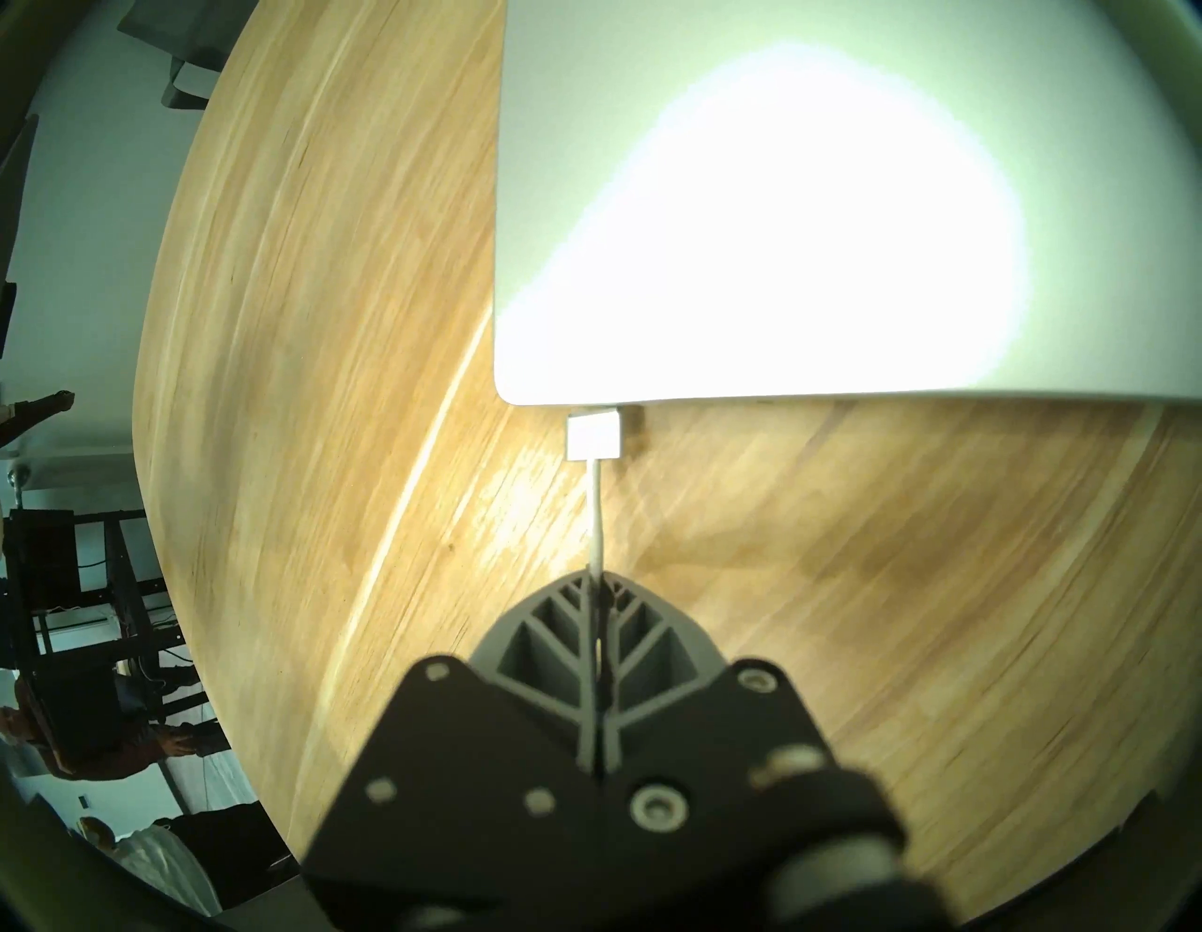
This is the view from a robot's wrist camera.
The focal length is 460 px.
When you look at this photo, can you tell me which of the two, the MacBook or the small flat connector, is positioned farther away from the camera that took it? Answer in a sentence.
Of the pair the MacBook and the small flat connector, the one farther out is the small flat connector.
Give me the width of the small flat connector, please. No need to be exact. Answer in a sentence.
The real width of the small flat connector is roughly 15mm.
